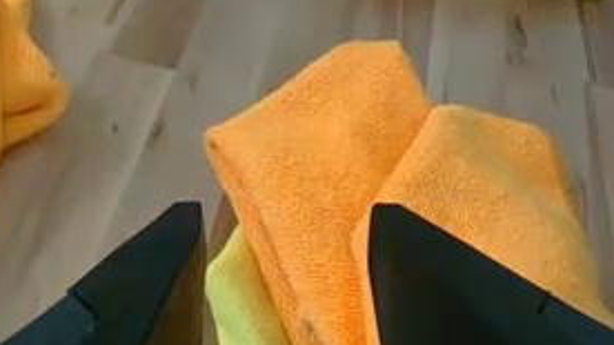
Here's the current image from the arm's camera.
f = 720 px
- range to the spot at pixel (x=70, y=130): 13.4 inches
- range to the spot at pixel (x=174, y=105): 14.3 inches
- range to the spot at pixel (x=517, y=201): 10.5 inches
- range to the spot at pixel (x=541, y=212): 10.5 inches
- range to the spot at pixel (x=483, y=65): 16.6 inches
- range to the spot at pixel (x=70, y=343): 2.5 inches
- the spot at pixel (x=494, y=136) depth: 11.7 inches
